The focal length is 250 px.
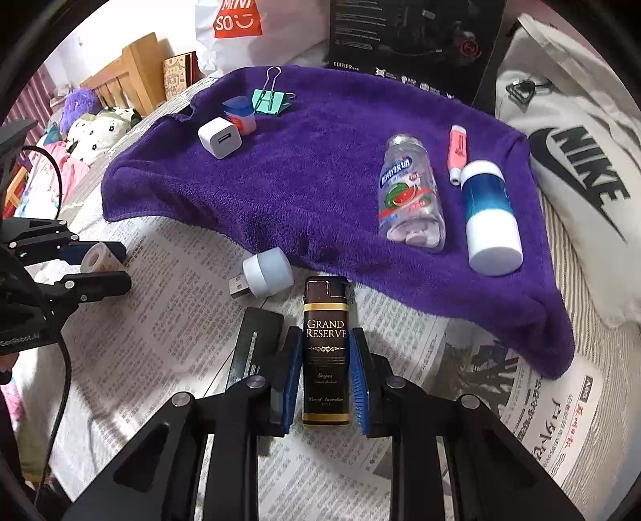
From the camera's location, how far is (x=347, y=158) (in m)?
0.178

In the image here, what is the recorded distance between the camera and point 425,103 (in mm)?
193

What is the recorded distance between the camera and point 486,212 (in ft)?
0.398

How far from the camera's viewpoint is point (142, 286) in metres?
0.139

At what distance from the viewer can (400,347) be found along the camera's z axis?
124 millimetres

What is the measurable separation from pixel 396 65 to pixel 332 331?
0.328 meters

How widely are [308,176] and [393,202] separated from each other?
7.1 centimetres

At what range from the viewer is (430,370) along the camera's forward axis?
0.118 m

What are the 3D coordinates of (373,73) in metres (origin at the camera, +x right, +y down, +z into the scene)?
(0.066, -0.274, 0.251)

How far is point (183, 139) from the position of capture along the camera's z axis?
0.616 ft

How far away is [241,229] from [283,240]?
0.026 meters

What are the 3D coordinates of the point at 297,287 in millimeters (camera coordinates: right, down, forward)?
(-16, 8, 139)

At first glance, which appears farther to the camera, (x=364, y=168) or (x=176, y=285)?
(x=364, y=168)

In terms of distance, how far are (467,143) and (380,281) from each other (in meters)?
0.186

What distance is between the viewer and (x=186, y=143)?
192 mm

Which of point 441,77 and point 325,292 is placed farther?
point 441,77

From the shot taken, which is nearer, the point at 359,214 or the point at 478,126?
the point at 359,214

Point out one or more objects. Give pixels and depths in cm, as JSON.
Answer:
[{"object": "small USB light", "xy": [267, 272], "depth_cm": 12.0}, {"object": "black stick", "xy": [250, 345], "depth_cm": 11.4}, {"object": "newspaper", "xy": [180, 321], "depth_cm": 12.9}, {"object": "black lighter", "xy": [325, 353], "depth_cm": 11.5}, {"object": "purple towel", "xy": [321, 168], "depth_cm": 17.3}]
